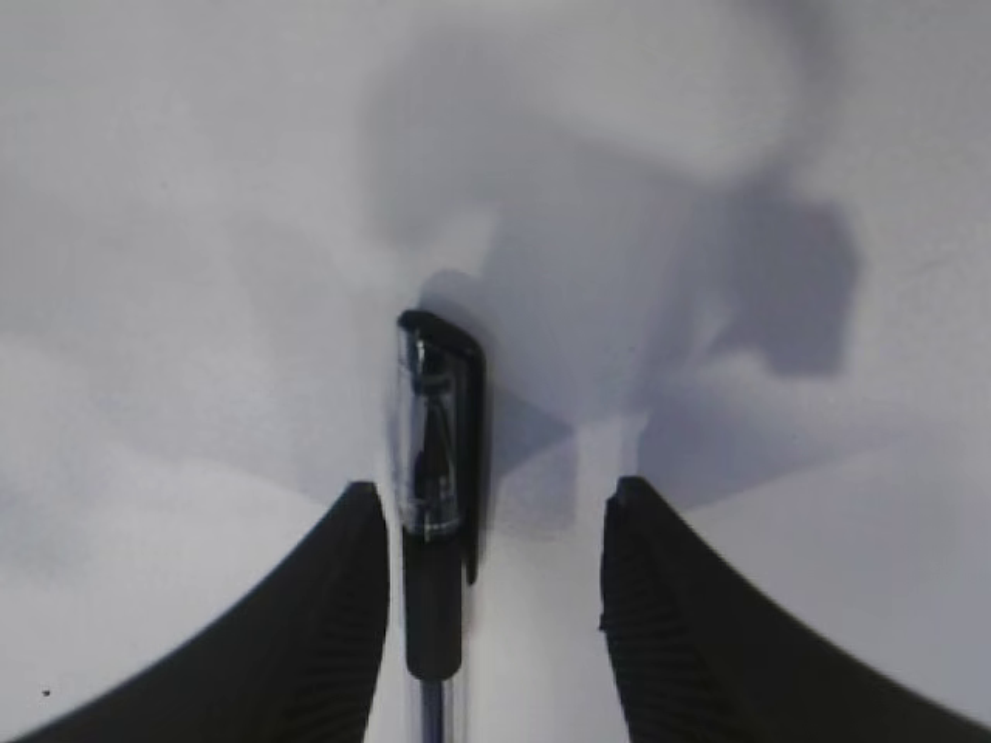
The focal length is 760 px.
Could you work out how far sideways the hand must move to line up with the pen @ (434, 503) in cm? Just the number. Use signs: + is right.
-0.9
